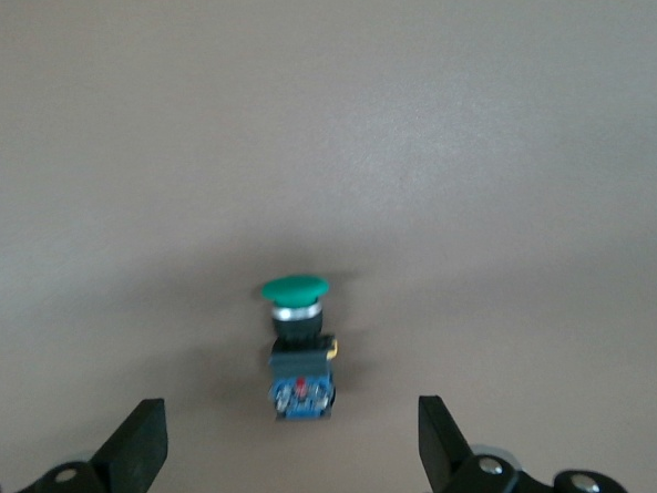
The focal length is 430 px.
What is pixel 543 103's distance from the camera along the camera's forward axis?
0.253 meters

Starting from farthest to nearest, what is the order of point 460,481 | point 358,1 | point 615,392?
1. point 615,392
2. point 358,1
3. point 460,481

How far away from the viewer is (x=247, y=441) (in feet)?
0.899

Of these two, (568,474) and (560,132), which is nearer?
(568,474)

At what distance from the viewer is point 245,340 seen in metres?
0.269

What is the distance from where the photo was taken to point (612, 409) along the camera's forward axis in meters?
0.270

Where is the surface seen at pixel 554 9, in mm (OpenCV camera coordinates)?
(130, -137, 248)

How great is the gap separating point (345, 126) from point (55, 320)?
219 millimetres

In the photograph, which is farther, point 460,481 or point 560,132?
point 560,132

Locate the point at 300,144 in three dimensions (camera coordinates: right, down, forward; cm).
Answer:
(-1.7, -6.1, 25.6)

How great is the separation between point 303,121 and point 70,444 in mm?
257

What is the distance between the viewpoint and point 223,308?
0.267 meters

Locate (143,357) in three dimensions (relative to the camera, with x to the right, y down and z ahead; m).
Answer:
(-0.118, 0.071, 0.269)

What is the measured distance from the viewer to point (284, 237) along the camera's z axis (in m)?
0.262

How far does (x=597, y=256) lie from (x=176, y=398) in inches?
10.90

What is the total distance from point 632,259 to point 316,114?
0.211 metres

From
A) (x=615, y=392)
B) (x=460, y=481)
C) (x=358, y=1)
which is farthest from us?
(x=615, y=392)

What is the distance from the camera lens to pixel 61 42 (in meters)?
0.251

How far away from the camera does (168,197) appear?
0.853 feet

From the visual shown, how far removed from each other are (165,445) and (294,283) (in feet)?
0.400

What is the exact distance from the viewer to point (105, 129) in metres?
0.256

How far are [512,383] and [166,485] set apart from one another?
23.3cm
